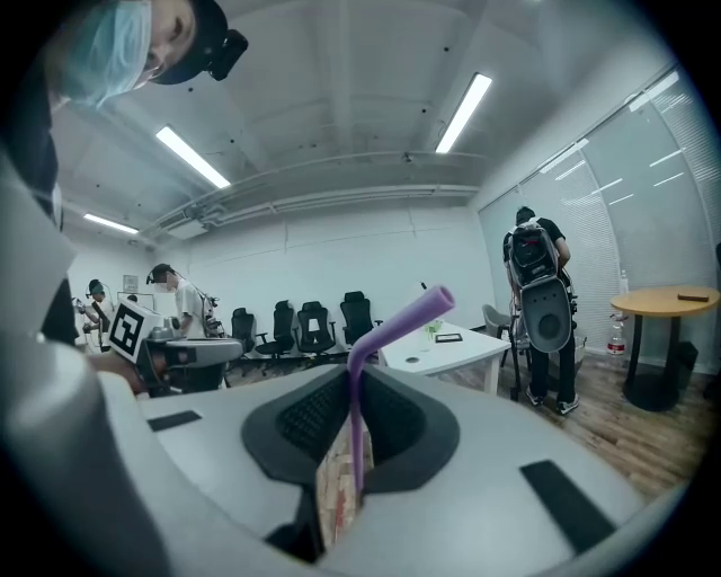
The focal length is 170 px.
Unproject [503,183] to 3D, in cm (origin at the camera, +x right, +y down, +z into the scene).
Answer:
(237.4, -171.6, 209.9)

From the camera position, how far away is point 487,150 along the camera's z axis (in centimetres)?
215.1

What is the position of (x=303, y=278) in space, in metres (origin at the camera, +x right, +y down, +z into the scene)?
(-1.053, -0.116, 2.998)

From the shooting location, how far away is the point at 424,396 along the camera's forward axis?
0.214 feet

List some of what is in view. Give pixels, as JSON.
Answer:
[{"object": "purple bendy straw", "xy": [357, 434]}, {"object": "small clear cup", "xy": [425, 338]}]

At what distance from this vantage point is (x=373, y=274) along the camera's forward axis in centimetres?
303.8

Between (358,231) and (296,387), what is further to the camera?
(358,231)

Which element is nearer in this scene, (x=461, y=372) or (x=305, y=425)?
(x=305, y=425)

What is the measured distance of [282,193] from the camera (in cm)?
284.1

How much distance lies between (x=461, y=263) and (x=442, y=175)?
1.897m

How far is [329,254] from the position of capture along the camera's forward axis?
305.8 centimetres

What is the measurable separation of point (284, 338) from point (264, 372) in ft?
2.115

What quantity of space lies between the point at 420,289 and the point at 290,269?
246.6cm

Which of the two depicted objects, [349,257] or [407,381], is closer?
[407,381]

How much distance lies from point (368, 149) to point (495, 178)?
7.806ft

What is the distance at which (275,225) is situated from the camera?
10.147 feet

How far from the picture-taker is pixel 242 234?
3053 millimetres

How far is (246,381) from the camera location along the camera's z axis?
209.0 cm
